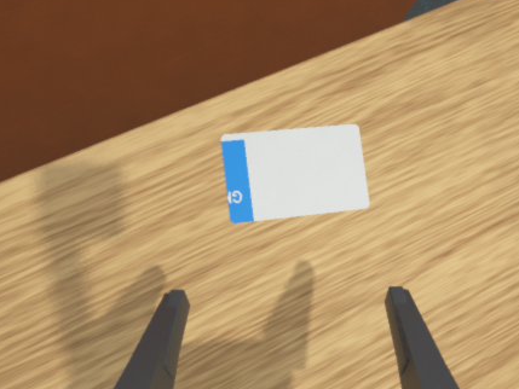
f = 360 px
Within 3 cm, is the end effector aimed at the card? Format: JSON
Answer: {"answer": true}
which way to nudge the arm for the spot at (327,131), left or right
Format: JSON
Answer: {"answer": "right"}
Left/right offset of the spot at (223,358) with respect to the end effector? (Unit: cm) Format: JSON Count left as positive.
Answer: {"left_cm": 3.8}
